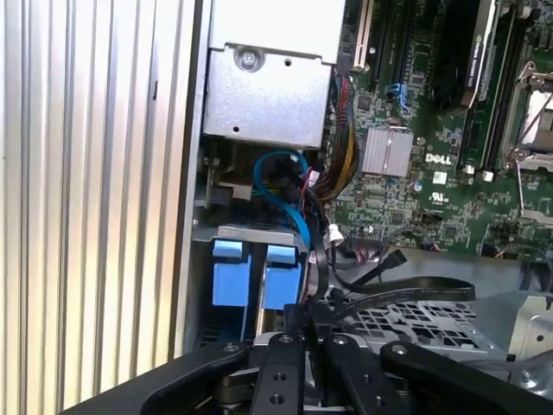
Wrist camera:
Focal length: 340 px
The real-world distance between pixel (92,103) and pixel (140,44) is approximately 0.073 meters.
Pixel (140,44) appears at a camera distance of 0.324 meters.
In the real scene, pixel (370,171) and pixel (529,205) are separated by 0.172 meters, point to point.
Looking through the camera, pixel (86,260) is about 0.352 meters away.
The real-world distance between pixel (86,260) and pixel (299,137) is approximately 0.285 meters.
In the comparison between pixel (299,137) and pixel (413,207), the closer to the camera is pixel (299,137).
